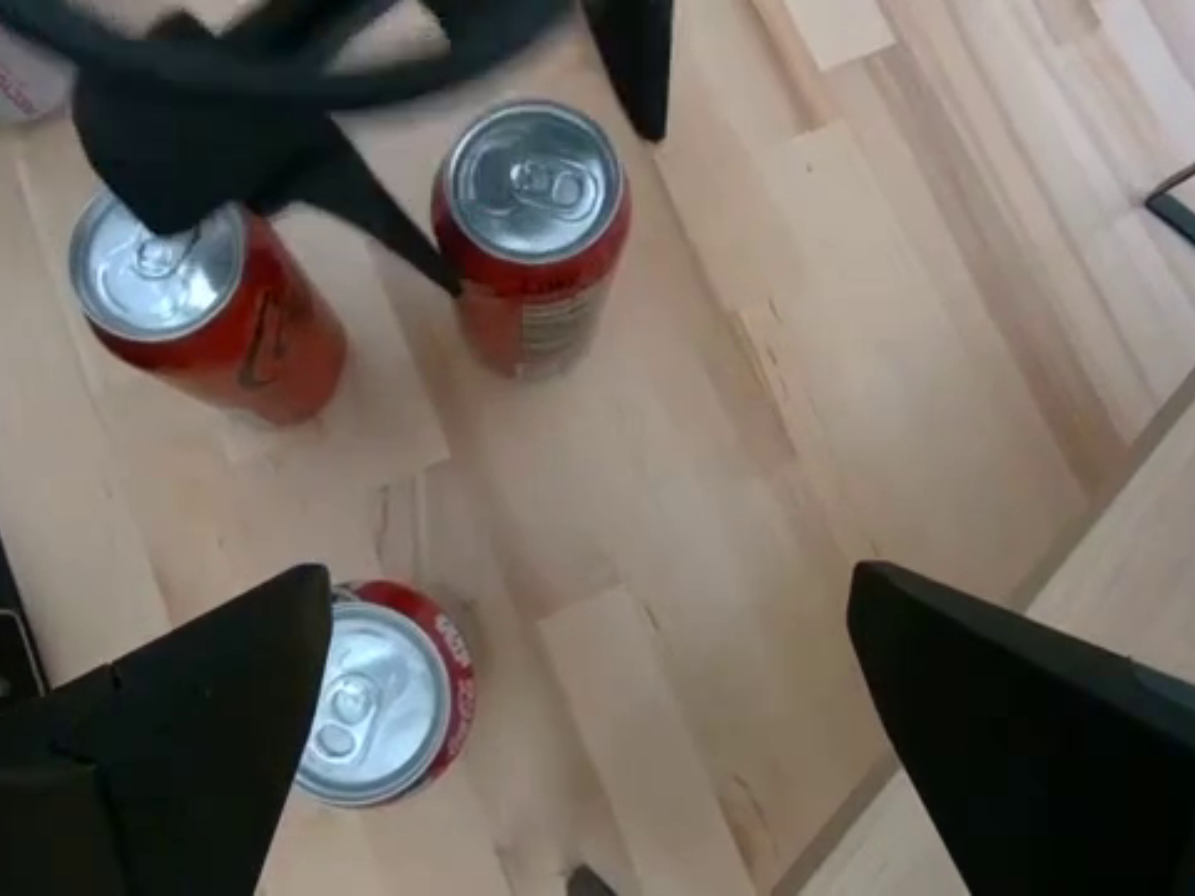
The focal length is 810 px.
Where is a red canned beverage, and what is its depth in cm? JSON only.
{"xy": [394, 713], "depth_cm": 22.0}
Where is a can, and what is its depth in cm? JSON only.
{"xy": [207, 309], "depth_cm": 23.9}
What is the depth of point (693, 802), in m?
0.333
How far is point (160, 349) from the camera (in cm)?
24.0
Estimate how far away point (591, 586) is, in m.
0.346
